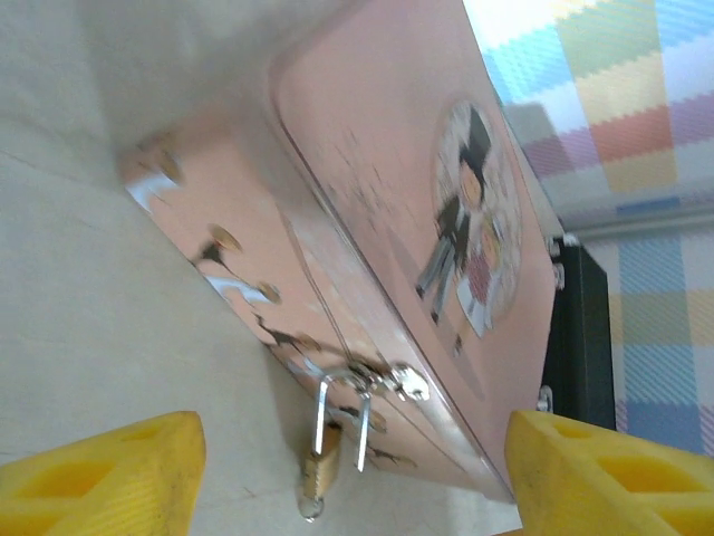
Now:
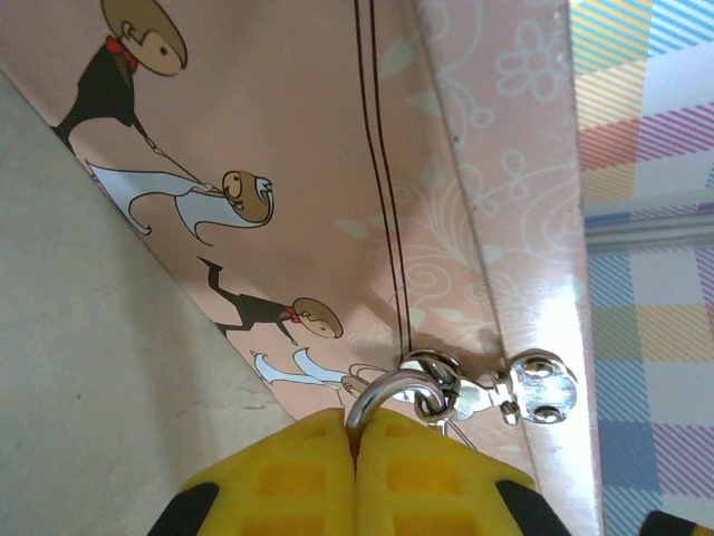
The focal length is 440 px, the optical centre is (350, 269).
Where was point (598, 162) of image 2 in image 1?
[635, 148]
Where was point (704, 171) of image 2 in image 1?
out of view
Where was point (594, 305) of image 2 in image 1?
[641, 290]
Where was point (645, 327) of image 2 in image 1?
[695, 311]
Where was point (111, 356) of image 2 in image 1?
[180, 276]
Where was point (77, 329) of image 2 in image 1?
[165, 261]
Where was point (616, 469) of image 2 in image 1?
hidden
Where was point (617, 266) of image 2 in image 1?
[667, 251]
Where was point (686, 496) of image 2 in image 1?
out of view
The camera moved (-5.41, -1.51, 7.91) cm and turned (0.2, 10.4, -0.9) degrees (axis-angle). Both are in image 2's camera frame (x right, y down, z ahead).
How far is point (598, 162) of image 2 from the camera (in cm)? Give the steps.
In image 1: (635, 148)
Lens distortion: small
Corrected for the turn = (635, 148) rotated by (-0.2, -10.4, 0.9) degrees = (534, 164)
Shift in x = 534 - 598 = -64 px
Pixels from centre = 534 - 350 = 184 px
Depth = (focal length * move right - pixels from centre * move ahead) / shift = (440 * (-5.41) - 184 * 7.91) / (-64) = (-2380.4 - 1455.44) / (-64) = -3835.84 / (-64) = 59.9 cm
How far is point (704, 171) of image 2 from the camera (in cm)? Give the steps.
In image 1: out of view, so can't triangulate
Depth by eye ≈ 58.5 cm
